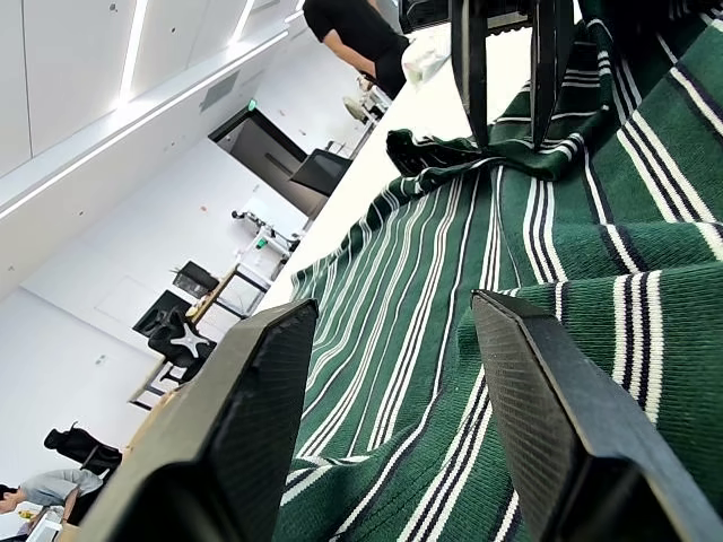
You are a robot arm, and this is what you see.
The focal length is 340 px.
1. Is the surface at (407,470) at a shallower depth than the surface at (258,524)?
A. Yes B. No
B.
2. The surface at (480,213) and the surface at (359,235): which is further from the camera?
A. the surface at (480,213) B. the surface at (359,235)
B.
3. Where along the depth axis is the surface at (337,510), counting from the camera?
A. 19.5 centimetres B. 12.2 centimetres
B.
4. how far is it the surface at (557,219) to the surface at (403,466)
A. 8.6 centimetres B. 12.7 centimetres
B.
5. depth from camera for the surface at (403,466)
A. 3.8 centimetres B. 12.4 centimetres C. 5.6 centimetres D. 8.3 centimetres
B.
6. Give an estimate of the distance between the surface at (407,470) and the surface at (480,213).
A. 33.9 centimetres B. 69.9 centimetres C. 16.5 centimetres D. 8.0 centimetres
C.
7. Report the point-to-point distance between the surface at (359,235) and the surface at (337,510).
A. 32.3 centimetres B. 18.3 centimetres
A.
